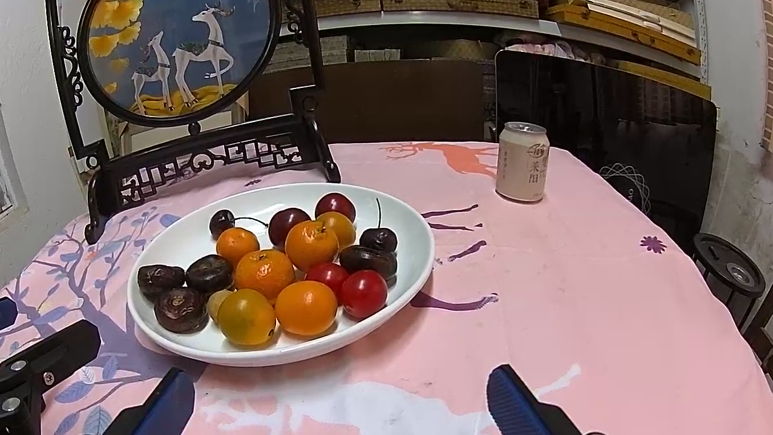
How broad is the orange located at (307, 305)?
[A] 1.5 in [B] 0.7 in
[A]
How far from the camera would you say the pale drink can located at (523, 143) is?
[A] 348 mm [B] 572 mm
[A]
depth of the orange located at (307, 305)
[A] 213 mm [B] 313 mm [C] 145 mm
[A]
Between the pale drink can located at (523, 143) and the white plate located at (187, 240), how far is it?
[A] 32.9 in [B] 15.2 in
[B]
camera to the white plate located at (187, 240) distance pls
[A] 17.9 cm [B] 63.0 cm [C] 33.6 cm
[C]
